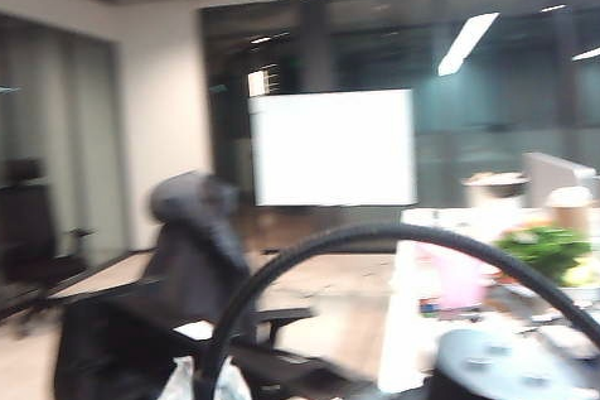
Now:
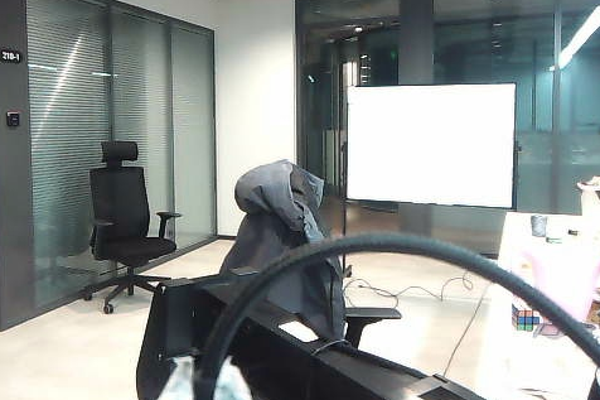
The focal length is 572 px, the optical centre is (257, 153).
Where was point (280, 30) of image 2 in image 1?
[183, 42]
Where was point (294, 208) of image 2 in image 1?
[206, 218]
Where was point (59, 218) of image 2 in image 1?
out of view
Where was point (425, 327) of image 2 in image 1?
[341, 324]
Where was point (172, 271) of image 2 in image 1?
[84, 289]
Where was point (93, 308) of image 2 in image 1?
[4, 334]
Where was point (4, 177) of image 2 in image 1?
out of view
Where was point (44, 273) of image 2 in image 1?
out of view
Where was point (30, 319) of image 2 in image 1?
out of view
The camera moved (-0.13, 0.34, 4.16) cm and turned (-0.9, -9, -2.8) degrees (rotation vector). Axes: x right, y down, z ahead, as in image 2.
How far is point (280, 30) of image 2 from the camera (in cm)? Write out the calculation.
Match in image 1: (183, 42)
Lens distortion: small
Corrected for the turn = (183, 42) rotated by (0.9, 9, 2.8) degrees = (279, 32)
Parallax in y = 32 - 30 = 2 px, too small to triangulate
Depth ~ 482.7 cm
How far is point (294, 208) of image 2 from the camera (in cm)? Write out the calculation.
Match in image 1: (206, 218)
Lens distortion: small
Corrected for the turn = (206, 218) rotated by (0.9, 9, 2.8) degrees = (293, 208)
Parallax in x = 293 - 294 = -1 px, too small to triangulate
Depth ~ 141.1 cm
